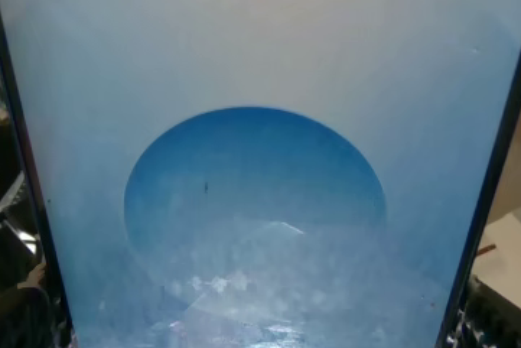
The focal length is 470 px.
Input: Are my finger tips less than 9.6 cm off from the phone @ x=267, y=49?
Output: yes
